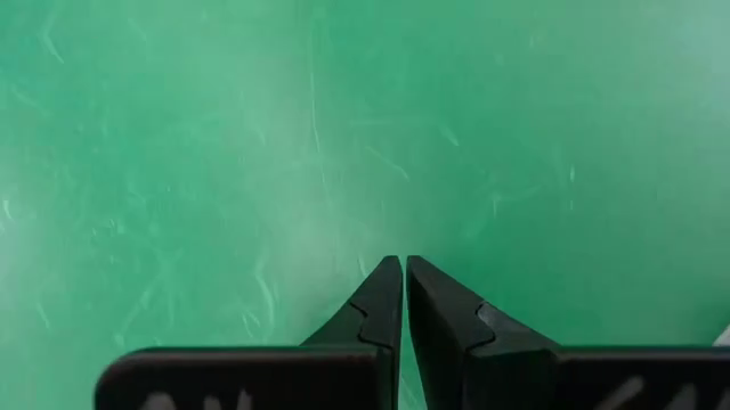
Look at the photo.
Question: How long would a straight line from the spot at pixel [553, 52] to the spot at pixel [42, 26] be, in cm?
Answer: 26.0 cm

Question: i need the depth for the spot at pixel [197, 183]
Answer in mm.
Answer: 162 mm

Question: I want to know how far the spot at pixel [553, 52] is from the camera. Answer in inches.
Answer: 5.7 in

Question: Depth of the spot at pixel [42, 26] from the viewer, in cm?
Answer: 20.0 cm

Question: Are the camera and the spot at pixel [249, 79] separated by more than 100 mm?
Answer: yes

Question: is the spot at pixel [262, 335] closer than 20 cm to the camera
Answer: yes

